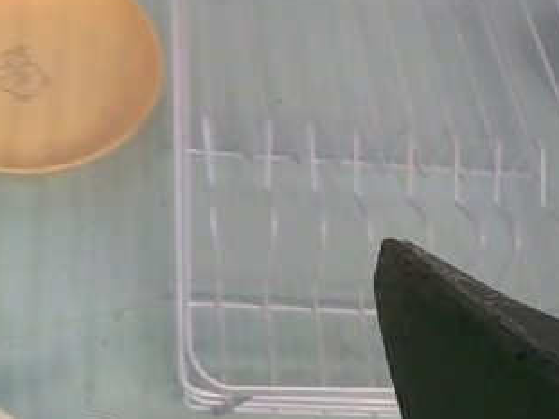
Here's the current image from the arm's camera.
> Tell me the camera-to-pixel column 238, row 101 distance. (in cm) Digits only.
57.8
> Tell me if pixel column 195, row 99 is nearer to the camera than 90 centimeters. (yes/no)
yes
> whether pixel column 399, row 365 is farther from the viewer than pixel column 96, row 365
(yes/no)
no
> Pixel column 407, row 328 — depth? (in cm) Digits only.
13.7
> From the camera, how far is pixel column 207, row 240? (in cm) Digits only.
51.1
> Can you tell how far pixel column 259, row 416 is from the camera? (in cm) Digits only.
46.3
